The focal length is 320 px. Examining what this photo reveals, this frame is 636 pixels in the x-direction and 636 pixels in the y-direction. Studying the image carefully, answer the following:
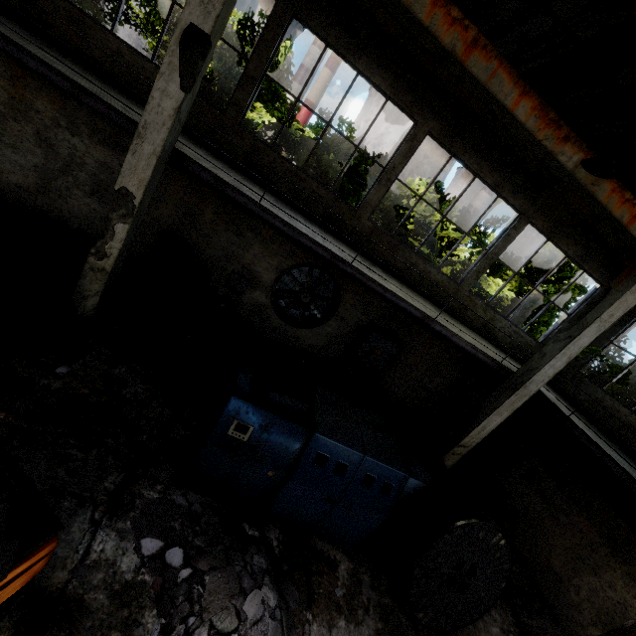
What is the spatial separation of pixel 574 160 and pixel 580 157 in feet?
0.36

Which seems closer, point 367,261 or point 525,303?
point 367,261

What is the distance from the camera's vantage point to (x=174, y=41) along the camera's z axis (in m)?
4.85

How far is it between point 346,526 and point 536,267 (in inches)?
724

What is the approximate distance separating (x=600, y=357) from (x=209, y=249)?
12.4 m

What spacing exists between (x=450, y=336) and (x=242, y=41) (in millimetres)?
17123

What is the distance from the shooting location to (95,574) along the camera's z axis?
3793mm

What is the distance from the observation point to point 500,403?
8.42 m

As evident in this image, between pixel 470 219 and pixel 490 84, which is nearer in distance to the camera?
pixel 490 84

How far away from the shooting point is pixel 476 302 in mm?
10391

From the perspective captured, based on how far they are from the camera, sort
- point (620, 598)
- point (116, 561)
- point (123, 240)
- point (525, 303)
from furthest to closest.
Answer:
point (525, 303) → point (620, 598) → point (123, 240) → point (116, 561)

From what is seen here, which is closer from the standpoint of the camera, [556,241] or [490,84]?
[490,84]

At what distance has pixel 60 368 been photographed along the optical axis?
220 inches

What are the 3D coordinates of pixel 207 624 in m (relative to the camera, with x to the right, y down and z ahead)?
(-1.32, 3.66, 3.80)

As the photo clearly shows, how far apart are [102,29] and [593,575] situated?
1716 centimetres

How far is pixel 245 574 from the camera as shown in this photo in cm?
430

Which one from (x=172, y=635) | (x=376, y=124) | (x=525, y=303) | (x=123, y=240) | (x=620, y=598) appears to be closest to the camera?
(x=172, y=635)

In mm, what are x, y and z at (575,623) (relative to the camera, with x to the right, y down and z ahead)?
(6221, 7372, 7672)

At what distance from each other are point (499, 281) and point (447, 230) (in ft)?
11.4

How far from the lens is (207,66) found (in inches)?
209

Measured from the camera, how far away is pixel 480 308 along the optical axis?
413 inches

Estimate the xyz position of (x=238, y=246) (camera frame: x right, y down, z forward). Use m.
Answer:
(-2.32, -2.06, 9.20)

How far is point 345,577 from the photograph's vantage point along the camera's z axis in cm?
558
